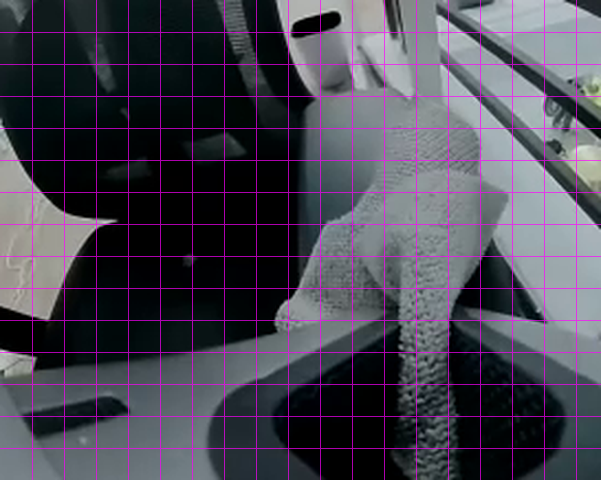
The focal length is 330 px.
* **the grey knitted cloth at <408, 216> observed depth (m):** 0.105
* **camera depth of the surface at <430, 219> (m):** 0.101
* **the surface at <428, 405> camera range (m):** 0.098
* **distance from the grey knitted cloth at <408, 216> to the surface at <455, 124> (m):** 0.045
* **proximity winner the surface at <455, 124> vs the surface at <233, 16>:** surface at <455, 124>
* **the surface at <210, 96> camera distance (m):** 0.356
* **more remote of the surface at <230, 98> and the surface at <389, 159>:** surface at <230, 98>
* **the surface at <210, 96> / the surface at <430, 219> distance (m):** 0.328
